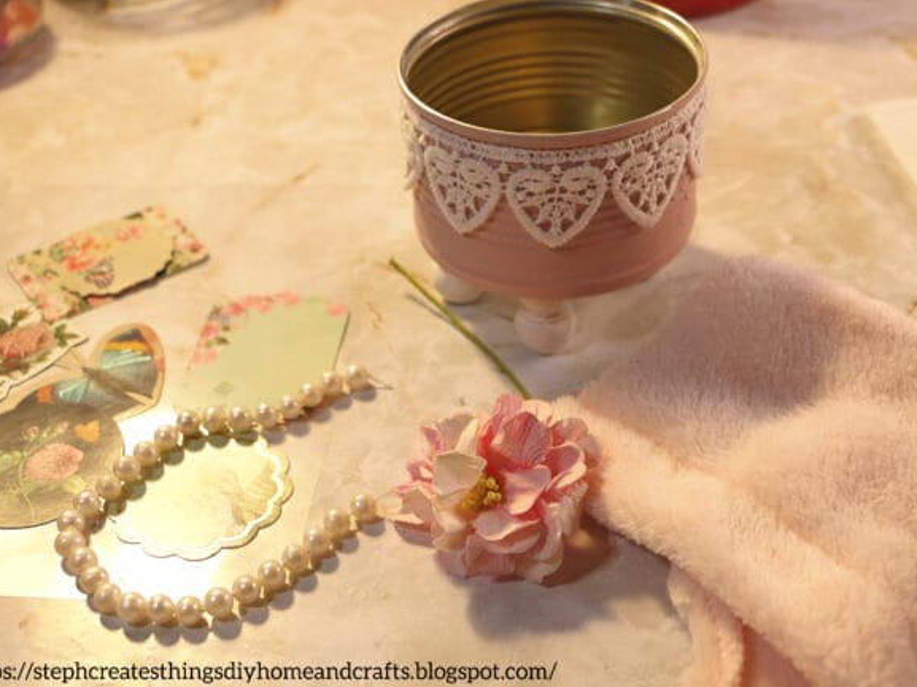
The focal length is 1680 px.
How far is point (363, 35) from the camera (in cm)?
65.8
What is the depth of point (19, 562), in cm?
44.4
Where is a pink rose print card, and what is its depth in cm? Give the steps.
Pixel: (105, 261)
Edge pixels: (23, 288), (193, 234)
Span in pixels = √((193 − 23)² + (288 − 234)²) = 178 px
Physical span ≈ 5.7 cm
Depth = focal length × physical span / span in pixels = 1680 × 5.7 / 178 = 53.8 cm
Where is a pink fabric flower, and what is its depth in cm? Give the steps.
Pixel: (499, 489)
Edge pixels: (401, 523), (593, 439)
Span in pixels = √((593 − 401)² + (523 − 439)²) = 210 px
Physical span ≈ 5.3 cm
Depth = focal length × physical span / span in pixels = 1680 × 5.3 / 210 = 42.4 cm
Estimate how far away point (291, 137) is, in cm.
59.6
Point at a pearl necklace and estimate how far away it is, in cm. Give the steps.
Pixel: (153, 457)
Edge pixels: (80, 584), (369, 384)
Span in pixels = √((369 − 80)² + (584 − 384)²) = 351 px
Physical span ≈ 9.2 cm
Depth = focal length × physical span / span in pixels = 1680 × 9.2 / 351 = 44.0 cm
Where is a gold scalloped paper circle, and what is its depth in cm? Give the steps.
Pixel: (207, 501)
Edge pixels: (118, 536), (288, 468)
Span in pixels = √((288 − 118)² + (536 − 468)²) = 183 px
Physical span ≈ 5.0 cm
Depth = focal length × physical span / span in pixels = 1680 × 5.0 / 183 = 45.9 cm
